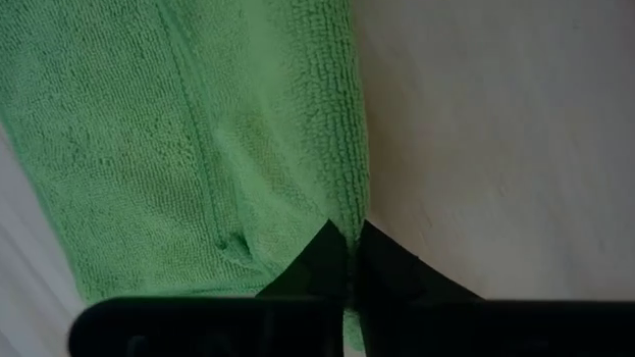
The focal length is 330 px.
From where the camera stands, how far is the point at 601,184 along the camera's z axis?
0.448 ft

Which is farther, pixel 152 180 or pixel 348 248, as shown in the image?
pixel 152 180

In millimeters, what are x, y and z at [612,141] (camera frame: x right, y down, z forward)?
(121, -15, 132)

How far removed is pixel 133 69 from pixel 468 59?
0.153 meters

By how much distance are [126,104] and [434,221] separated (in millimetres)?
159

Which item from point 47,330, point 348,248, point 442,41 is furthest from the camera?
point 47,330

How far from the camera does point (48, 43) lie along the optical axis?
6.45 inches

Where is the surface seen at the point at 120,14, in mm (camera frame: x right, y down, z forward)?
(-92, -76, 154)

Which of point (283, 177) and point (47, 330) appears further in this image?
point (47, 330)

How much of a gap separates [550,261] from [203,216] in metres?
0.165

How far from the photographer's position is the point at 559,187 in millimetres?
140

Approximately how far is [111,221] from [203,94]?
0.291 ft

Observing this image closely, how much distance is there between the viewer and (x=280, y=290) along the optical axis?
0.061 m

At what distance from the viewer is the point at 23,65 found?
0.169m

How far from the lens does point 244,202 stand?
15.7cm

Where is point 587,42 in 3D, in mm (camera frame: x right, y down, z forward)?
(106, -53, 126)

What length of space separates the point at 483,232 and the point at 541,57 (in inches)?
3.04

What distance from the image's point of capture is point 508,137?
0.139 meters

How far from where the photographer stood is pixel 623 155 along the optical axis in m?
0.133

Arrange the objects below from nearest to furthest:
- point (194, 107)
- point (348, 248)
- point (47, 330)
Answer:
1. point (348, 248)
2. point (194, 107)
3. point (47, 330)

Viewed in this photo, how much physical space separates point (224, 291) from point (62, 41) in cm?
14.8

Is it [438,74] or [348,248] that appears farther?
[438,74]

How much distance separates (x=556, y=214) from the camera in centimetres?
14.3
